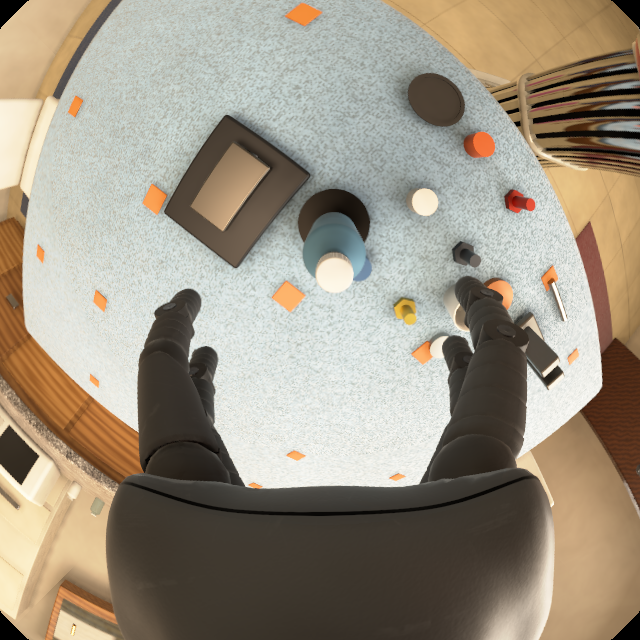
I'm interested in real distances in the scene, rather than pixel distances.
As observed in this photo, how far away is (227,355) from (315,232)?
1.014ft

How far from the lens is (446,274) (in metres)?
0.346

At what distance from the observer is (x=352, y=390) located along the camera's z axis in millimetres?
461

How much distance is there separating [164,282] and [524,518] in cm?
46.0

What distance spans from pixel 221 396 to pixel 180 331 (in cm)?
45.1

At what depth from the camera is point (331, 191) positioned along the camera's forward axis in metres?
0.288

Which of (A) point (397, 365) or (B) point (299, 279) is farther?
(A) point (397, 365)

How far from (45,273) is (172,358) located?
0.688m

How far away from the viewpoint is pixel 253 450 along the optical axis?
0.585 metres

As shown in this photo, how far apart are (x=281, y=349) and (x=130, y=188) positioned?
36.7cm

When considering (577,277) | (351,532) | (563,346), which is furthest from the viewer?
(563,346)

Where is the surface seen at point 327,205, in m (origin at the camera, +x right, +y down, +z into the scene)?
(0.009, -0.139, 0.296)

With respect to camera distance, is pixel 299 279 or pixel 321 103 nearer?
pixel 321 103

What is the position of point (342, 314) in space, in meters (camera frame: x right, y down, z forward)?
(0.033, -0.008, 0.387)

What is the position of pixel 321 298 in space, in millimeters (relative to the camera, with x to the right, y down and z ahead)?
(2, -31, 376)

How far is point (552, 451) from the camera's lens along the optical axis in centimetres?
147.0

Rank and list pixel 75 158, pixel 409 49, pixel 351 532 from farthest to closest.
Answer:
1. pixel 75 158
2. pixel 409 49
3. pixel 351 532

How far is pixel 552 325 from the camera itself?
1.228 ft

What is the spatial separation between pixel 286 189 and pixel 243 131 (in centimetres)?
9.4

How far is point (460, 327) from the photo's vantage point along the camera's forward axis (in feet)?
1.075

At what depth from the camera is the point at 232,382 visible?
46.8cm

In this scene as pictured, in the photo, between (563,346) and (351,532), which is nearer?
(351,532)

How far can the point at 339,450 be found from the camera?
0.562 m
